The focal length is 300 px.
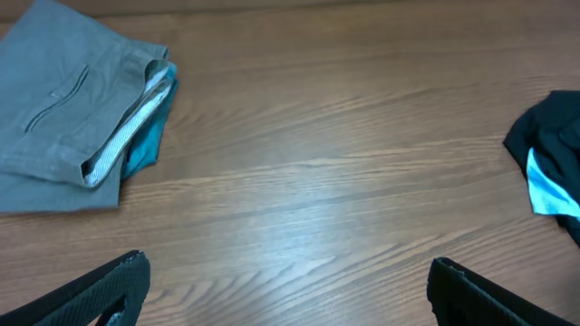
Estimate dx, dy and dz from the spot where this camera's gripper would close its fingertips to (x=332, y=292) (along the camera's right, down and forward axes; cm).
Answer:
(6.2, 15.5, 33.5)

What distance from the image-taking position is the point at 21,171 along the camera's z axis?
37.9cm

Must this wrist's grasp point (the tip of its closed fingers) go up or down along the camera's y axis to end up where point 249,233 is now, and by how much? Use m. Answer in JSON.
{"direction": "down", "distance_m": 0.073}

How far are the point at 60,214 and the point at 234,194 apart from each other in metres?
0.259

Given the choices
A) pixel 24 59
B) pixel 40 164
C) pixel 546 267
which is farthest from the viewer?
pixel 546 267

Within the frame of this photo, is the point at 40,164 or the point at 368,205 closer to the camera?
the point at 40,164

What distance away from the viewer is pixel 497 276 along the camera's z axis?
462 mm

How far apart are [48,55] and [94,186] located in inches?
8.67

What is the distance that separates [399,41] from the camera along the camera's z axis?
64.6cm

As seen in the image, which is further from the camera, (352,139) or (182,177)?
(352,139)

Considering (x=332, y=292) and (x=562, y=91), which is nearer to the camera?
(x=332, y=292)

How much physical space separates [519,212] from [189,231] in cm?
55.6

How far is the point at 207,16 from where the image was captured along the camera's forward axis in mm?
620

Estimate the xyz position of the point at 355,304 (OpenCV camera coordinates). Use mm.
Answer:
(95, 206, 426)

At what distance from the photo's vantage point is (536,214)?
0.511 m

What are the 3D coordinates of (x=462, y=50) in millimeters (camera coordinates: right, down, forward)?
(385, -254, 653)

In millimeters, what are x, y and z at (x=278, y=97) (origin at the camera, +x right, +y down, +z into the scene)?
(-22, -125, 556)

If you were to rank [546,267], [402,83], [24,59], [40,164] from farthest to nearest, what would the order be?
[402,83]
[546,267]
[24,59]
[40,164]

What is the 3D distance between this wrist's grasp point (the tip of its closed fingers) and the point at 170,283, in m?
0.385

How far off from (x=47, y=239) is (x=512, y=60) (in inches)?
37.29

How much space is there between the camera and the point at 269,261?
43.8 cm

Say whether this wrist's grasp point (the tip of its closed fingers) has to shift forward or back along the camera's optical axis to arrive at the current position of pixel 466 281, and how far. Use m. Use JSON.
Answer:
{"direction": "back", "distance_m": 0.019}

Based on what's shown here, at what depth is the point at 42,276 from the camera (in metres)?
0.402

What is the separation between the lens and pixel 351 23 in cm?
65.4

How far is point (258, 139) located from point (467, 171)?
381mm

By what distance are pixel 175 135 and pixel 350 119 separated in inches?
12.41

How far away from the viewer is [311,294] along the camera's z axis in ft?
1.397
